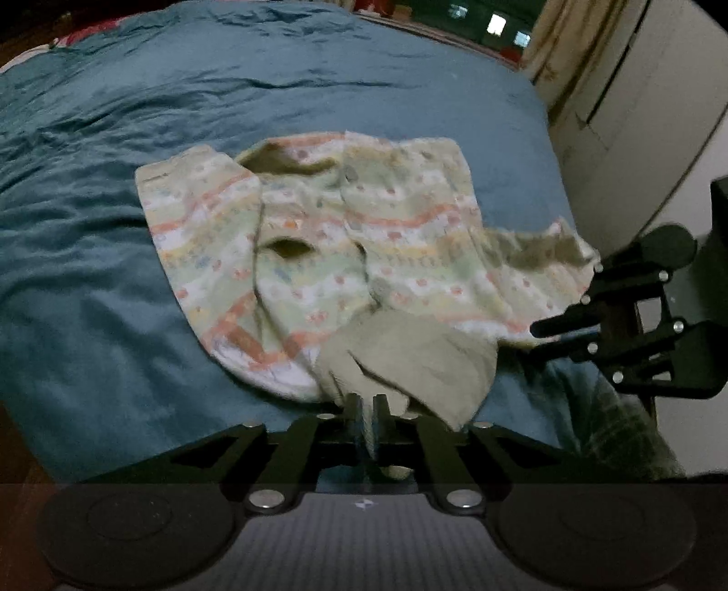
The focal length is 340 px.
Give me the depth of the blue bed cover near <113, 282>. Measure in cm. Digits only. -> 22.3
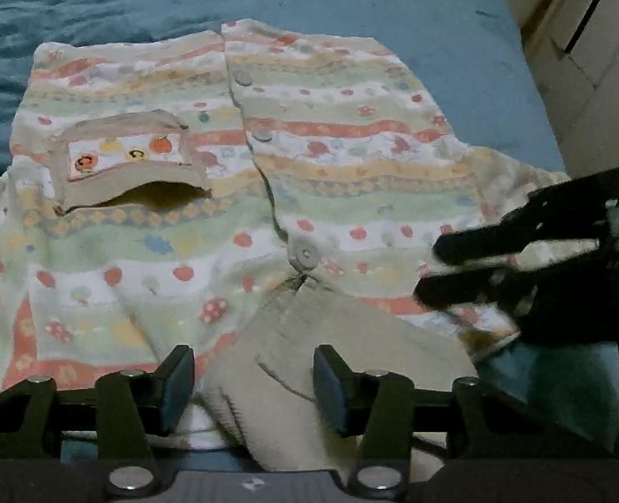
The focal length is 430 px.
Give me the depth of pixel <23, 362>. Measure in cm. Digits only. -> 12.6
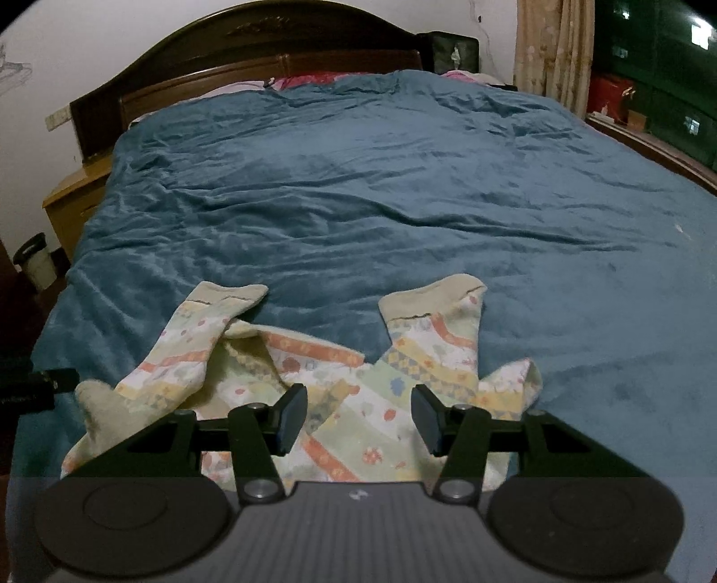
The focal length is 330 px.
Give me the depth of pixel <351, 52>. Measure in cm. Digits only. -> 151.4
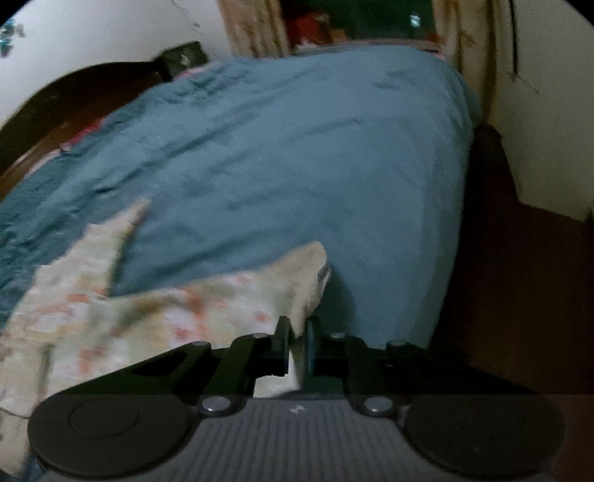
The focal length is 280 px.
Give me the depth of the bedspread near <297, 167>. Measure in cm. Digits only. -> 31.6
